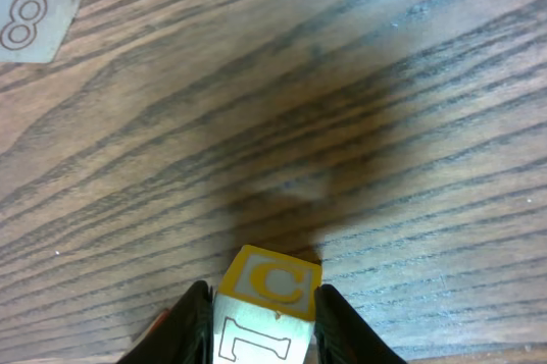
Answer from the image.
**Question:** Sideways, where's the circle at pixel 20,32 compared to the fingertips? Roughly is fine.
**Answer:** Roughly 7cm to the left.

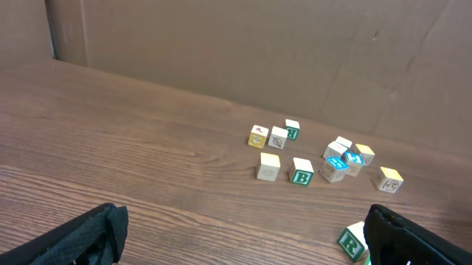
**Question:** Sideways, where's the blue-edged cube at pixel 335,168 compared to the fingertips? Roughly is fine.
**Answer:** Roughly 17cm to the right.

